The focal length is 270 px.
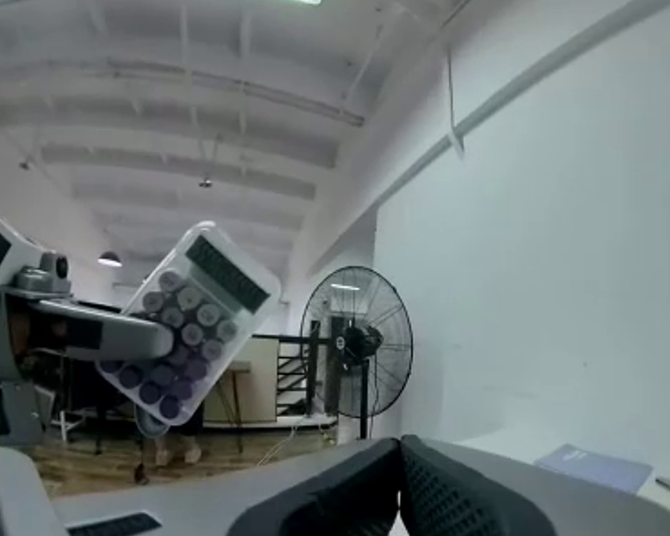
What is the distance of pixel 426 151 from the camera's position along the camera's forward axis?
1.56 metres

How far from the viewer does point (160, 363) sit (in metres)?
0.19

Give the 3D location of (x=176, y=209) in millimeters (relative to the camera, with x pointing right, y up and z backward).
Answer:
(-3392, 1273, -5684)

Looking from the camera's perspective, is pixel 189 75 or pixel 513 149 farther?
pixel 189 75

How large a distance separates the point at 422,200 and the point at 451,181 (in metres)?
0.29

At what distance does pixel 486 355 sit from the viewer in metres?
0.93

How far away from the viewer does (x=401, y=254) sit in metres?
1.80

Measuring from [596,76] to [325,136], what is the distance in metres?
3.67

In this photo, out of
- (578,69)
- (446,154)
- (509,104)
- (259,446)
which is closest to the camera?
(578,69)

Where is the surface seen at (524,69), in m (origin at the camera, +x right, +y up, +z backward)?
(0.757, 0.895, -0.875)

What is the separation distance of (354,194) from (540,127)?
2.16m

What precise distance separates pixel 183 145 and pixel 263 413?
406.2 centimetres

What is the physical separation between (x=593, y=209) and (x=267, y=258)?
21.039ft

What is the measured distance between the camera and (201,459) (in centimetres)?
197.5

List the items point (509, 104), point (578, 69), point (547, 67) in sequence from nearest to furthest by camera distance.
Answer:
1. point (578, 69)
2. point (547, 67)
3. point (509, 104)

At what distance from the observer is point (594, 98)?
60.9 cm

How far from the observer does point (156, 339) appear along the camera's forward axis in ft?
0.60

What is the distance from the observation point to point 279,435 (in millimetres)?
2662

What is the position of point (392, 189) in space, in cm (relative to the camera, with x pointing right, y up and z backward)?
(42.2, 61.2, -204.9)

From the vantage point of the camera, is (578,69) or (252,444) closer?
(578,69)

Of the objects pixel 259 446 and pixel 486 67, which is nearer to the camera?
pixel 486 67

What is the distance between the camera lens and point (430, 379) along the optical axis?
4.107ft

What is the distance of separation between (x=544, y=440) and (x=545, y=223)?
2.446 feet
